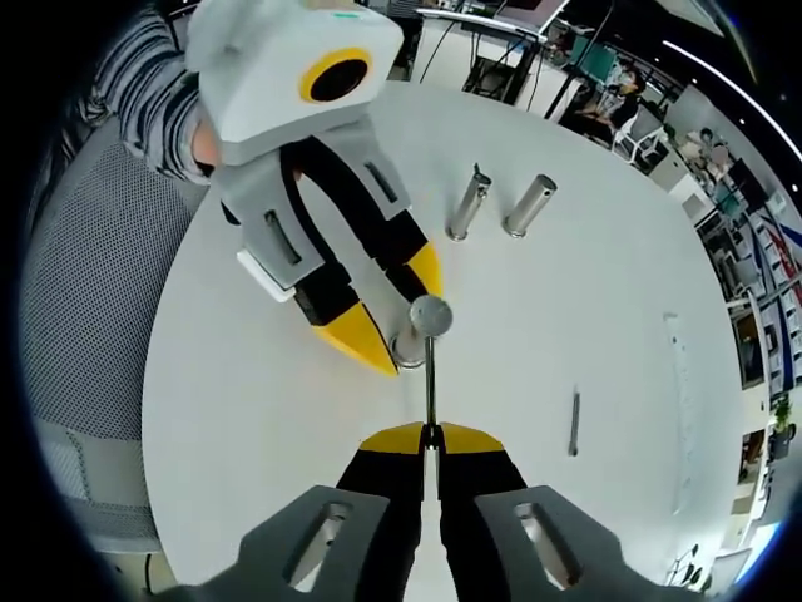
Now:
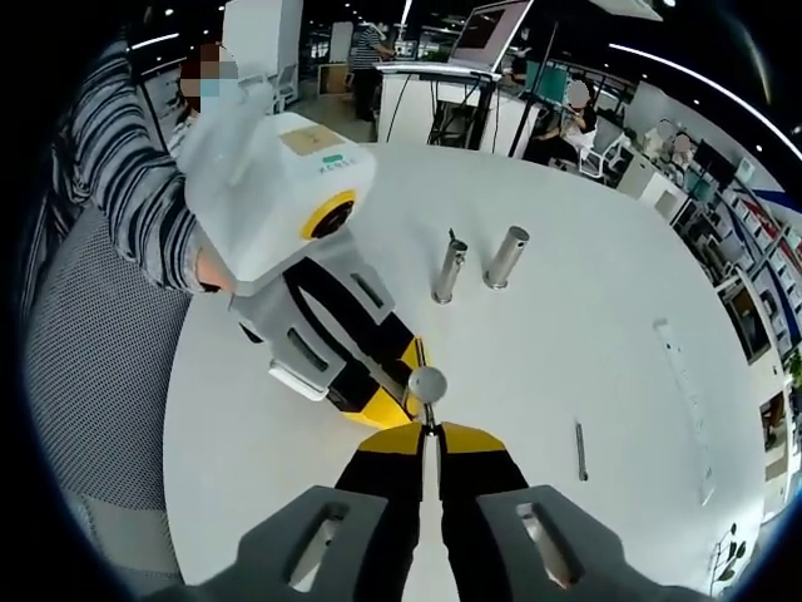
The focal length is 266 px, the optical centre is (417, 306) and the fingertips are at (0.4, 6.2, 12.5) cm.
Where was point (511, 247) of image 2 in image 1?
[537, 195]
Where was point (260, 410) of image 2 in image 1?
[246, 329]
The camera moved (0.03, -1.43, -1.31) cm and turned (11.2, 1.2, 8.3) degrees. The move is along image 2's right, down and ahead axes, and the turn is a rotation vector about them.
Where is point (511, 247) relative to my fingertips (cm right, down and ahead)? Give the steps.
Match in image 1: (537, 195)
Lens distortion: too large to triangulate
Depth by eye ≈ 21.5 cm
Right of the camera ≈ 8.1 cm
Down from the camera ≈ -5.1 cm
Offset = (right, down, depth) − fingertips = (8.1, -5.1, 21.5) − (0.4, 6.2, 12.5) = (7.7, -11.3, 9.0) cm
Would the fingertips close on that exact spot? no
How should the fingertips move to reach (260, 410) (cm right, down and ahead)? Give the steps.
Match in image 1: (246, 329)
Lens distortion: too large to triangulate
Depth by eye ≈ 15.8 cm
Right of the camera ≈ -11.5 cm
Down from the camera ≈ 7.6 cm
Offset = (right, down, depth) − fingertips = (-11.5, 7.6, 15.8) − (0.4, 6.2, 12.5) = (-11.9, 1.4, 3.3) cm
Would the fingertips close on that exact spot? no
